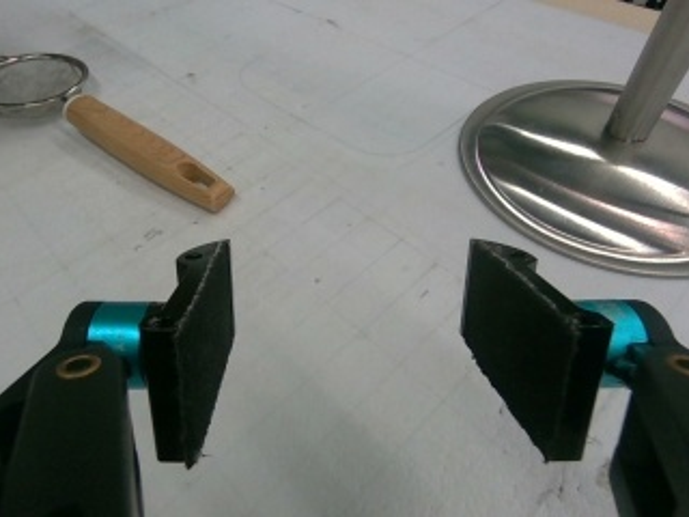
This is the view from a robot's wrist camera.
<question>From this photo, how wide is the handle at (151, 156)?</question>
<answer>0.021 meters</answer>
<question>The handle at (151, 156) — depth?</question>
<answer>0.237 meters</answer>
